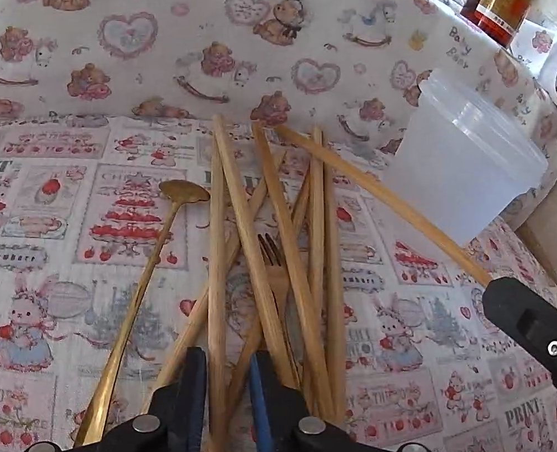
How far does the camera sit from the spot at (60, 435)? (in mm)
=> Its depth is about 84 millimeters.
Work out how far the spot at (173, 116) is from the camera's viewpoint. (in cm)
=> Estimated at 22.8 centimeters.
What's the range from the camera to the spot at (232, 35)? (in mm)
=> Roughly 196 millimeters.
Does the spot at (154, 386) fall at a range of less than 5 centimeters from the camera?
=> no
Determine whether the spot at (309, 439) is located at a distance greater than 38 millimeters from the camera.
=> yes
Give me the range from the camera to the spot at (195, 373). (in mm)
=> Somewhere near 96 millimeters.
